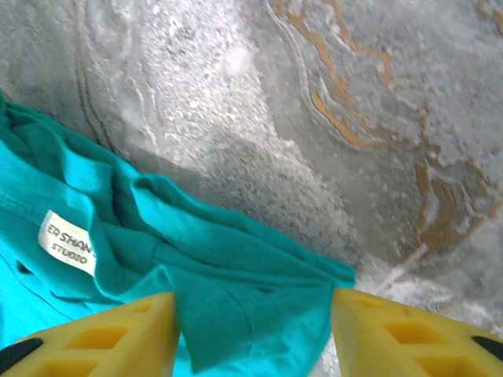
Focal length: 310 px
### What is the projected distance from the fingertips to the label along the approach direction in inches?
Around 1.6 inches

### hand lined up w/ the label to within 2 inches? Return a boolean.
False

### Fingertips to the cloth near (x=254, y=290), what's the distance in inches?
Around 0.3 inches

